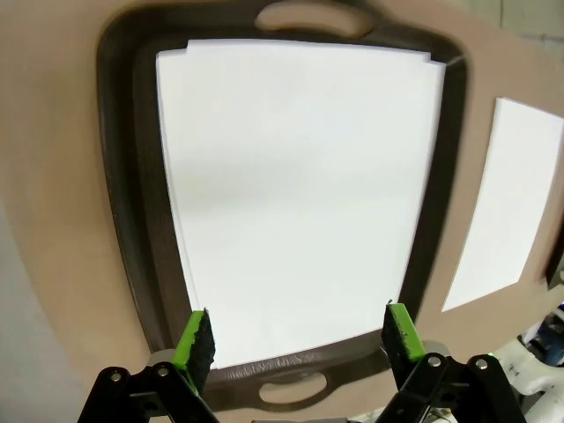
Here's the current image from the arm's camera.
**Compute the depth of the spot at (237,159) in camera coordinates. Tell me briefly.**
I'd estimate 0.226m.

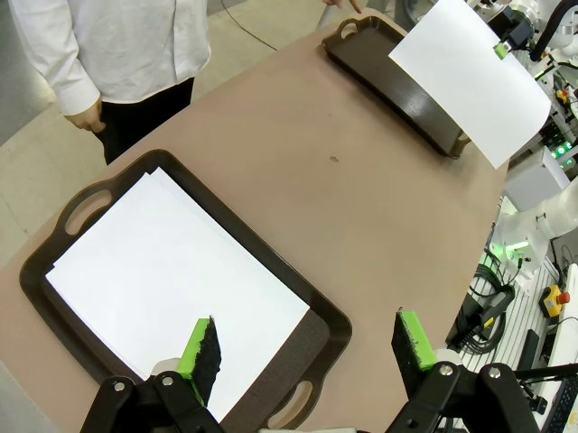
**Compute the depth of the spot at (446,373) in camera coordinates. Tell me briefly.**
I'd estimate 0.091m.

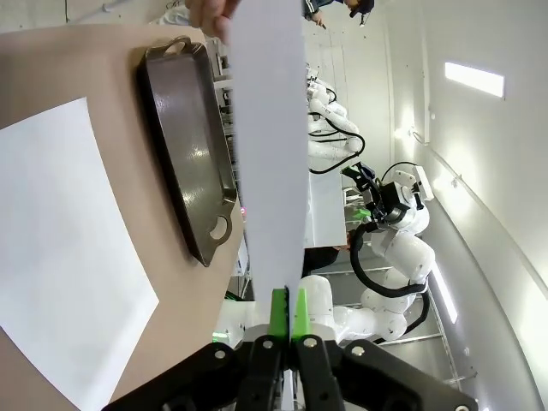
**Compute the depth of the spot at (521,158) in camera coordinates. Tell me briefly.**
I'd estimate 2.158m.

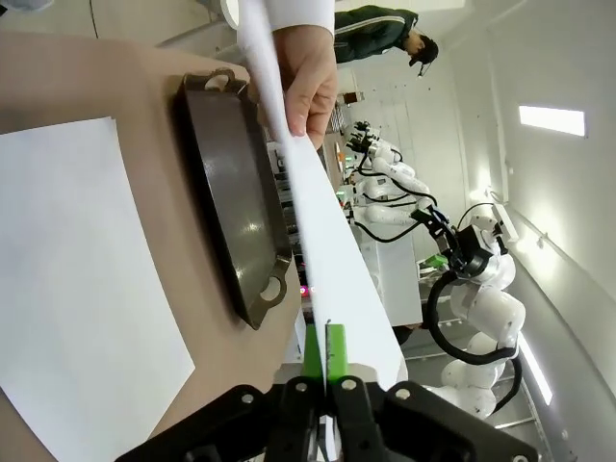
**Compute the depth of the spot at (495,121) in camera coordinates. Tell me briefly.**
I'd estimate 3.778m.

